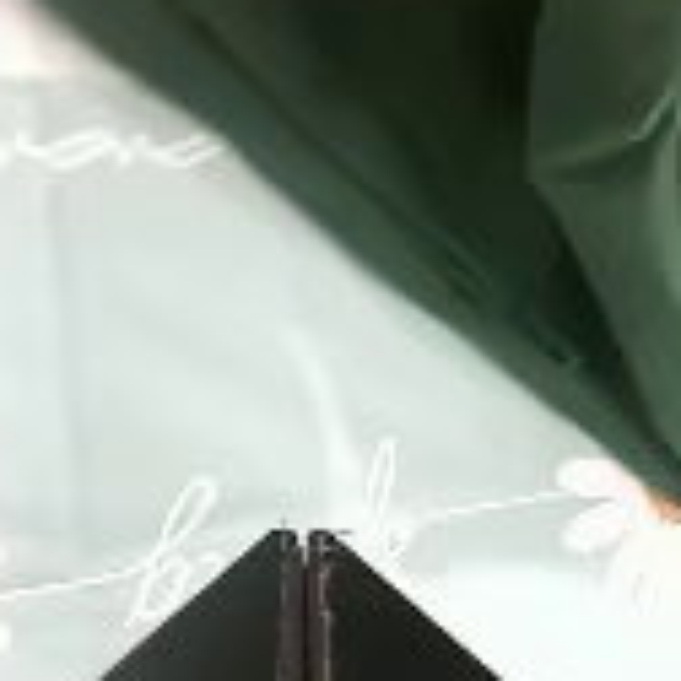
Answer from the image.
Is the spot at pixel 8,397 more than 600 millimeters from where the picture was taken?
no
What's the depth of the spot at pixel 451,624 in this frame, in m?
0.41 meters
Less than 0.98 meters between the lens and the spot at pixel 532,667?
yes
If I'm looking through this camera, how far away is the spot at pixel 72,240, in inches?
13 inches
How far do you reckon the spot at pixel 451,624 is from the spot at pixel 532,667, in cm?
4 centimeters
